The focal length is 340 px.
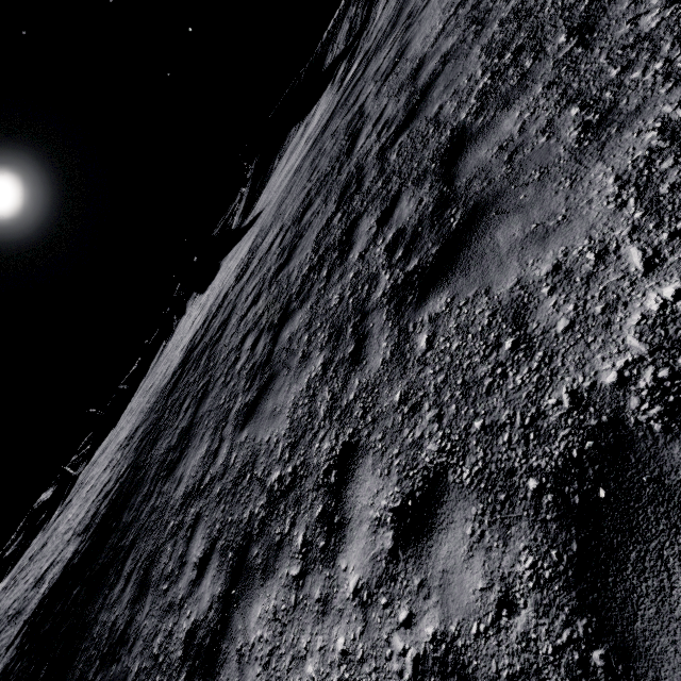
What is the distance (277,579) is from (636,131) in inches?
193

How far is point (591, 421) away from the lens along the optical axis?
6.08 feet

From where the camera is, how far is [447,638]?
1933 mm

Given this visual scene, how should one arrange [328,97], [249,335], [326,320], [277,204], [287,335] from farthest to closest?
1. [328,97]
2. [277,204]
3. [249,335]
4. [287,335]
5. [326,320]

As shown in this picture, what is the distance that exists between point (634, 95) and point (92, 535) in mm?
17190

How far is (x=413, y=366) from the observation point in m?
3.19

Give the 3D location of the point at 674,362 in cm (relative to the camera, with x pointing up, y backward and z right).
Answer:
(-11, -169, 165)

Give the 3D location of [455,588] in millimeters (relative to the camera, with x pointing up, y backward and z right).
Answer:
(-1471, -2016, 683)

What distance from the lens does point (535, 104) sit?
345 cm

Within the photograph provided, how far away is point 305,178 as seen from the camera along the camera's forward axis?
39.1 feet

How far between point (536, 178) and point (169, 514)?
8564mm

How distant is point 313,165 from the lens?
11945 millimetres

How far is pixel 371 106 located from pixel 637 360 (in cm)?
939

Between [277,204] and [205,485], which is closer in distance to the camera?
[205,485]

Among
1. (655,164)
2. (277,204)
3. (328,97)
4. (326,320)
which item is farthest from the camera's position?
(328,97)

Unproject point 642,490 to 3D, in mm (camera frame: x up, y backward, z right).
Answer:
(-689, -1570, 1391)

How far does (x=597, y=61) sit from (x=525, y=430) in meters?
3.38

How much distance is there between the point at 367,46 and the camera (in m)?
17.1

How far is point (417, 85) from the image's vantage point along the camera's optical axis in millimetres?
6602

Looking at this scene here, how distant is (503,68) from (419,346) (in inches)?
151

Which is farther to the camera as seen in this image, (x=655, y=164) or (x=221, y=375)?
(x=221, y=375)

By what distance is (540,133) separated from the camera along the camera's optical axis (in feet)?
10.5
